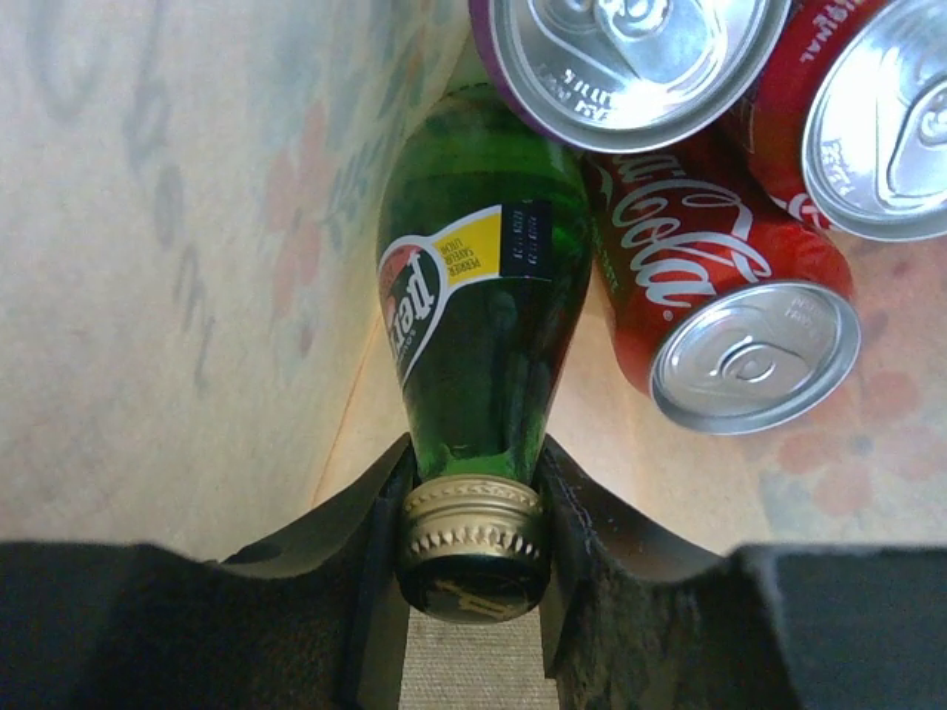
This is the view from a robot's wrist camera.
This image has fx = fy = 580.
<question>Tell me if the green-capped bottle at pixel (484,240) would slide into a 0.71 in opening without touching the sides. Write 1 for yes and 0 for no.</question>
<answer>0</answer>
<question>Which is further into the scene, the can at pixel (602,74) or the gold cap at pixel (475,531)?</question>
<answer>can</answer>
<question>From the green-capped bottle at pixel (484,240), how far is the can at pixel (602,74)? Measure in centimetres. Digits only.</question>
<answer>4.0</answer>
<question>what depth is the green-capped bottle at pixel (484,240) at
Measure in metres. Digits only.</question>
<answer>0.126</answer>
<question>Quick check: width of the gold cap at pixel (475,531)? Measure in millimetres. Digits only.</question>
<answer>19</answer>
